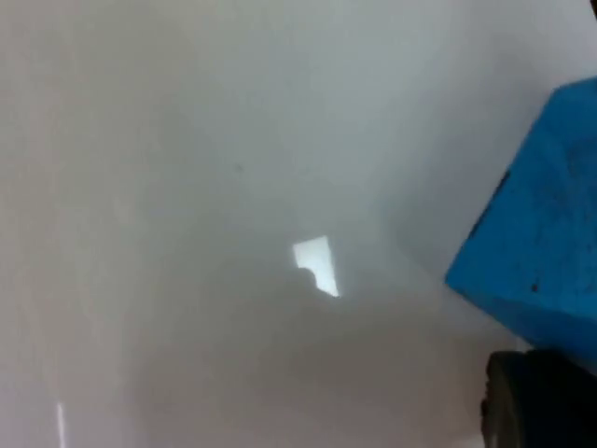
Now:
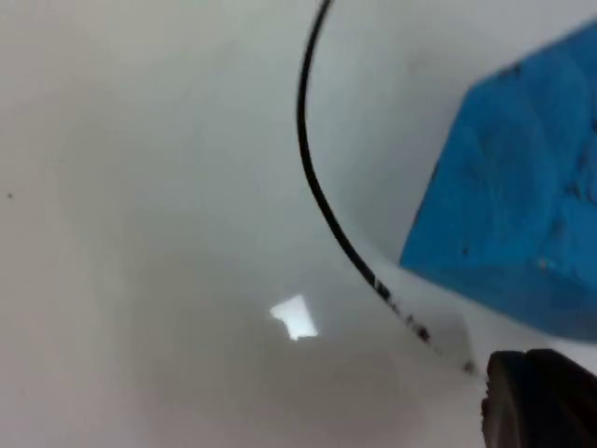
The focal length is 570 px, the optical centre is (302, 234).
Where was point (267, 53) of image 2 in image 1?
out of view
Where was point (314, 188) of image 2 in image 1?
out of view
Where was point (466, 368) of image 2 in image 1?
out of view
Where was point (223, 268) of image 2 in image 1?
[467, 27]
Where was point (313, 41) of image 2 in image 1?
out of view
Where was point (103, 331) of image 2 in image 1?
[352, 65]
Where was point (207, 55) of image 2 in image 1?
out of view
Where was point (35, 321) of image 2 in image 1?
[294, 41]
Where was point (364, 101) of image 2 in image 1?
out of view
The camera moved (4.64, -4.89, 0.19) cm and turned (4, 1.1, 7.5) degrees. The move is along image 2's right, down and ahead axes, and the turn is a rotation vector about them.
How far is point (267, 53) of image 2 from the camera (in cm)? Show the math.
Same point in image 1: out of view, so can't triangulate
Depth by eye ~ 13.7 cm
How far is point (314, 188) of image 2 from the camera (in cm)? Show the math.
Same point in image 1: out of view, so can't triangulate
Depth by eye ~ 13.7 cm
